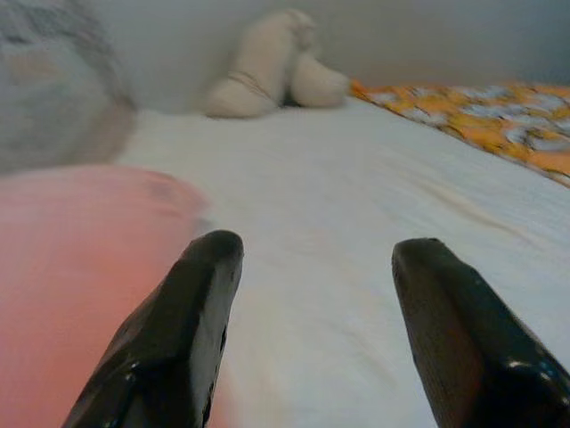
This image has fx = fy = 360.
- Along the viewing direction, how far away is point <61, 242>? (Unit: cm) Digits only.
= 23.7
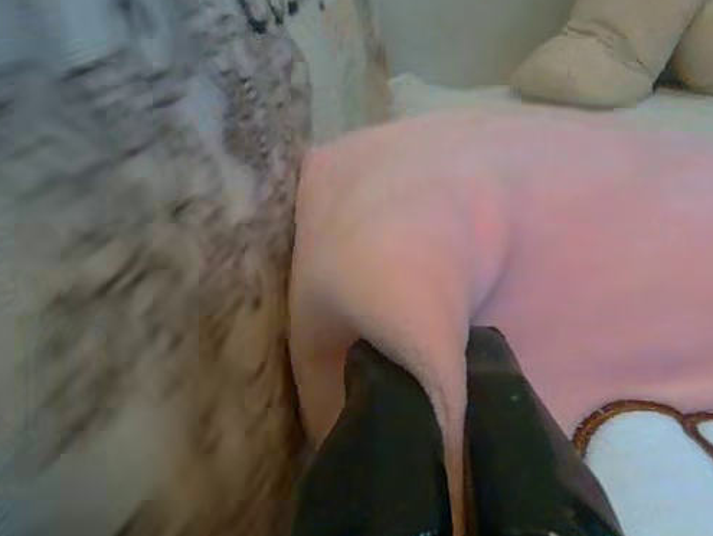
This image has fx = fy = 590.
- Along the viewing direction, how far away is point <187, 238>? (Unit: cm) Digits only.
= 12.9
